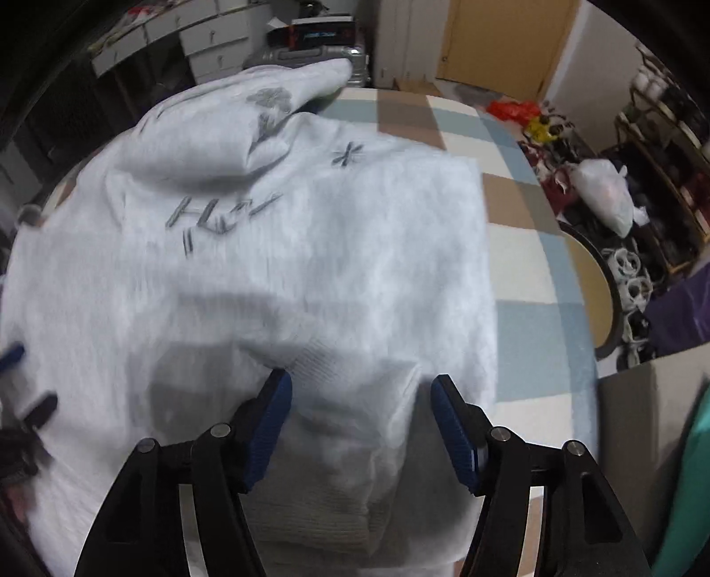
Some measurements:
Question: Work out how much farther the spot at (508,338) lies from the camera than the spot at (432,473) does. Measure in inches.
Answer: 1.3 inches

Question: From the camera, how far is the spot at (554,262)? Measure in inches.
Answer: 6.0 inches

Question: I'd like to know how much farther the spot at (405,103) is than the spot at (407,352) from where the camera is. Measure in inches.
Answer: 4.6 inches

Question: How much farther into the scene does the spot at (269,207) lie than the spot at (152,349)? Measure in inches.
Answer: 1.3 inches

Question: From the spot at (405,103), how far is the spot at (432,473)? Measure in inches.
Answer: 12.5 inches

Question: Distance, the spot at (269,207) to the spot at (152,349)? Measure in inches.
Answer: 3.8 inches

